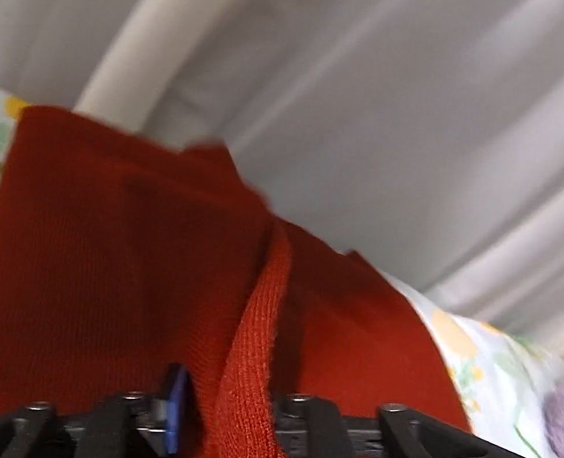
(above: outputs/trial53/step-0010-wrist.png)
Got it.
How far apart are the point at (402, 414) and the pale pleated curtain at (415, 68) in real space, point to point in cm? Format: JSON {"result_cm": 33.9}
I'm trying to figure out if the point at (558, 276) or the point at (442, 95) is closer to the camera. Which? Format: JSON {"result": "point at (442, 95)"}
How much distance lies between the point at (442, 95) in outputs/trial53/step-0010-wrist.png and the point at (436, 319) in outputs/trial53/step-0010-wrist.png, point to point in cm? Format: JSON {"result_cm": 22.6}
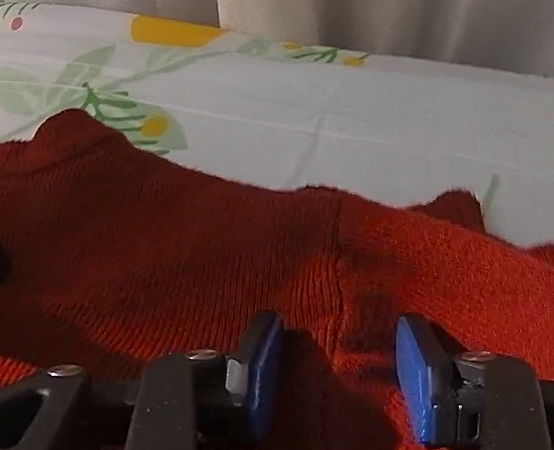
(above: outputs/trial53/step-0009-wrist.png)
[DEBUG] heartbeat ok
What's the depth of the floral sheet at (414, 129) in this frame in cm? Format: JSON {"result_cm": 27.1}
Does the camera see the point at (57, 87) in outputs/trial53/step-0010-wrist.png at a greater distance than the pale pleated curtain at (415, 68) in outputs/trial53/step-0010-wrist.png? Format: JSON {"result": false}
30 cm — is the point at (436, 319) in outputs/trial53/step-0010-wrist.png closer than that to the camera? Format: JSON {"result": false}
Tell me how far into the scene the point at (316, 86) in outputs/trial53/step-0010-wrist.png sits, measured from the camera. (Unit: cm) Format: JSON {"result_cm": 36.5}
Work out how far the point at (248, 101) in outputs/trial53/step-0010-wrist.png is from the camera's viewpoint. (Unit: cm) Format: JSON {"result_cm": 36.7}
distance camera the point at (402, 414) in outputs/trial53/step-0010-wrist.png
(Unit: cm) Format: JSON {"result_cm": 9.2}
